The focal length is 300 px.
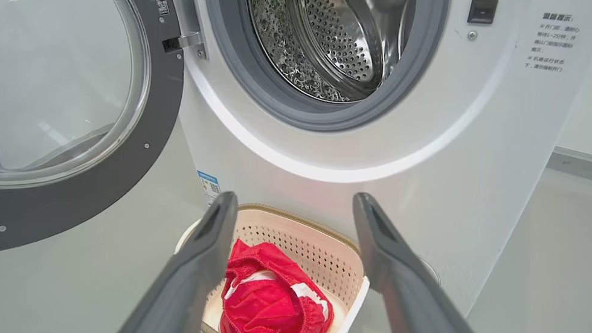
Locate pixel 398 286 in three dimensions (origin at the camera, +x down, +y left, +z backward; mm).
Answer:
(28, -24, -70)

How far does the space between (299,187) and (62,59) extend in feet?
1.16

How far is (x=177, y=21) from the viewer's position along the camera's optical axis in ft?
1.37

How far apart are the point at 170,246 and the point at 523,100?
646mm

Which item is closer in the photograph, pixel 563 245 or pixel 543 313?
pixel 543 313

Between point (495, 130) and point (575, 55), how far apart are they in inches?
3.24

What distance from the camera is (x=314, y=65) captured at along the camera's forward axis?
73.6 cm

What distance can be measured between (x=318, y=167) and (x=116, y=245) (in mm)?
511

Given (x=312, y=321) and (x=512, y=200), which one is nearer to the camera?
(x=512, y=200)

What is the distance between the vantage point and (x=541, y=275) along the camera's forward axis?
21.52 inches

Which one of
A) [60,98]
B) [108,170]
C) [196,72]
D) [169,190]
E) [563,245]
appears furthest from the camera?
[169,190]

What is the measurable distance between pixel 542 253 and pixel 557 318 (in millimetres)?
144

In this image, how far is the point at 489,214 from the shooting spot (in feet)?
1.12

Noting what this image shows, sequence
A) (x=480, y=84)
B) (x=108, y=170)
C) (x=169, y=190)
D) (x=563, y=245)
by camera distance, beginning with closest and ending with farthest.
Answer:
(x=480, y=84) < (x=108, y=170) < (x=563, y=245) < (x=169, y=190)

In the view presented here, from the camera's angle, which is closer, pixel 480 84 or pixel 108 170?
pixel 480 84

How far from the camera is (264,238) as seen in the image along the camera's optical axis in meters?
0.55

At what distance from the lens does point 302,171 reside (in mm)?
471

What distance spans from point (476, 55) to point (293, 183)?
11.75 inches

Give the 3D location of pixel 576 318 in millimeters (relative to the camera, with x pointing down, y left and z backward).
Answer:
(247, -455, -477)

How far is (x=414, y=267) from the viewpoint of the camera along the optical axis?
0.07m

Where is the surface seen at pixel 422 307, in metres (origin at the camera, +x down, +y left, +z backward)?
(0.030, -0.027, -0.064)

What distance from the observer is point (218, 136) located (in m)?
0.53

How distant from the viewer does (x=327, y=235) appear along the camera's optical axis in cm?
47.2
